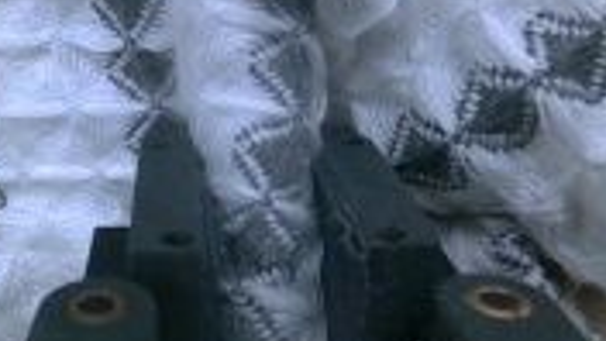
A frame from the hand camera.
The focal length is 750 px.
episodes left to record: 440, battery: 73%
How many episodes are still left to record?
There are 440 episodes left to record.

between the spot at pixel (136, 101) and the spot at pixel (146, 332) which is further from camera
The spot at pixel (136, 101).

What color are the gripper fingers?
The gripper fingers are dark, close to black.

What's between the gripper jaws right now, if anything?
a fold of patterned fabric

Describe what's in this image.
A close-up from a gripper camera shows two dark jaws around a fold of white fabric with dark diamond patterns, with more of the same kind of fabric on both sides.

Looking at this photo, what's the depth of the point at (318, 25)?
0.10 metres.

